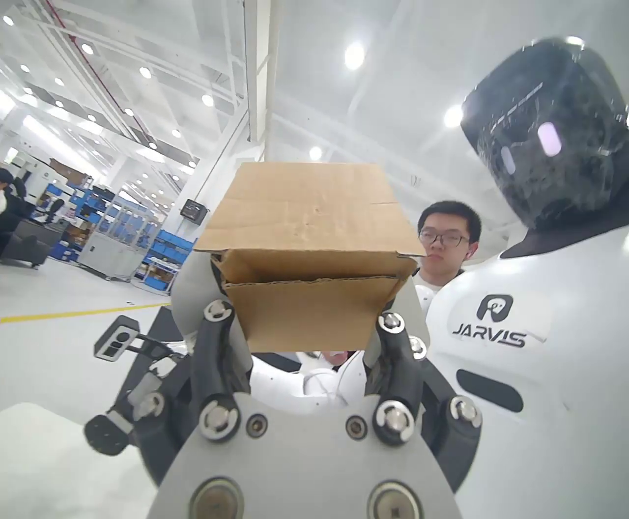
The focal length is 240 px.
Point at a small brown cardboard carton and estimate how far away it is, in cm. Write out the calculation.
Position in the image: (313, 247)
Opposite edges: (214, 258), (424, 254)
Apparent span = sqrt((424 - 214)**2 + (258 - 254)**2) = 210 px
Real span ~ 7.7 cm
Distance = focal length * real span / apparent span = 240 * 7.7 / 210 = 8.8 cm
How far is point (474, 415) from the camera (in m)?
0.07
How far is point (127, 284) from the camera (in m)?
5.20
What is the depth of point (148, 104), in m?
5.97
